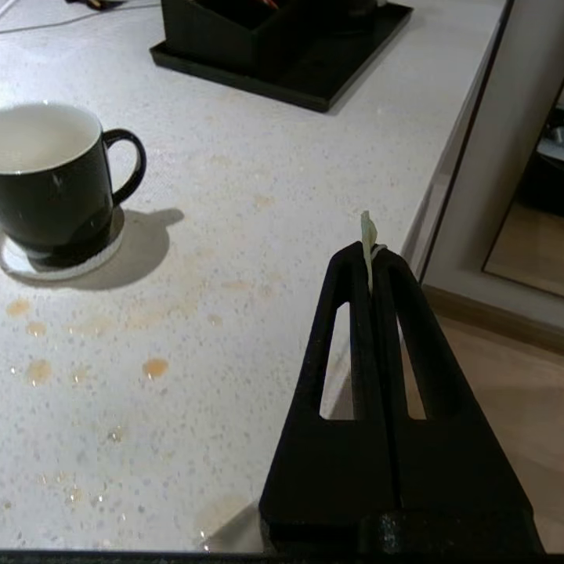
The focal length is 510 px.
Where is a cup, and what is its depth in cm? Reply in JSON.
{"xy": [33, 184], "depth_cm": 32.2}
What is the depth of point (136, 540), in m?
0.27
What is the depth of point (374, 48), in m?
0.68
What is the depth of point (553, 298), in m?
1.30
